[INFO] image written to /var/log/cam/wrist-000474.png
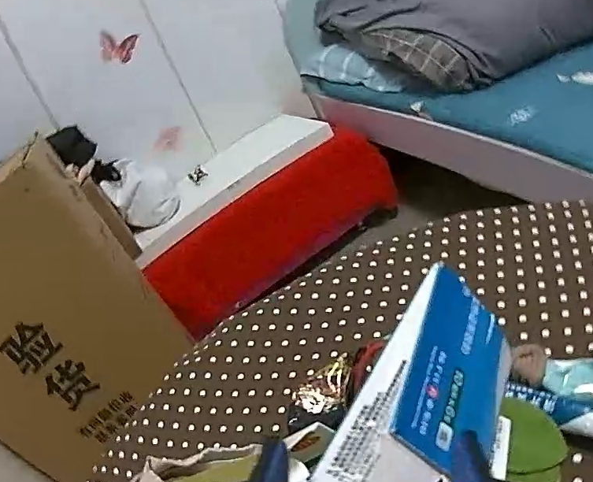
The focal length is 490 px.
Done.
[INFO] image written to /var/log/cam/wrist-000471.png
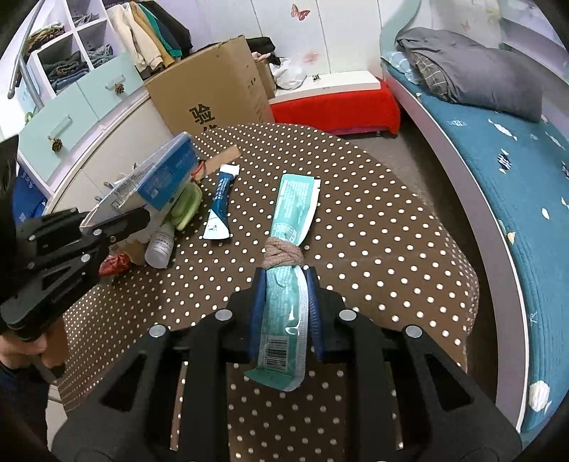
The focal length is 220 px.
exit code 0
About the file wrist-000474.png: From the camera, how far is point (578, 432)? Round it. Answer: 17 cm
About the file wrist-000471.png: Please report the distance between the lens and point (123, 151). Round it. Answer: 69 cm
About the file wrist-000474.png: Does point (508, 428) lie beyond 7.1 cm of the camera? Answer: yes
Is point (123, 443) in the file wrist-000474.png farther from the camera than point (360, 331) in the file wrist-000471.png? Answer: yes
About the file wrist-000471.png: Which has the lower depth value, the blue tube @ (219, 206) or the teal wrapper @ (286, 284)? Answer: the teal wrapper
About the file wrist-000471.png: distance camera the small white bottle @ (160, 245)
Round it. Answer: 18 cm
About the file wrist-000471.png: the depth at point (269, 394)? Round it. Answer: 11 cm
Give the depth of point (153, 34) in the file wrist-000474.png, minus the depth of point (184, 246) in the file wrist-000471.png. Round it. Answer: 119 cm
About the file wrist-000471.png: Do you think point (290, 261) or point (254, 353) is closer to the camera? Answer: point (254, 353)
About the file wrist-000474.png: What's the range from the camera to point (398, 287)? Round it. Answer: 29 cm
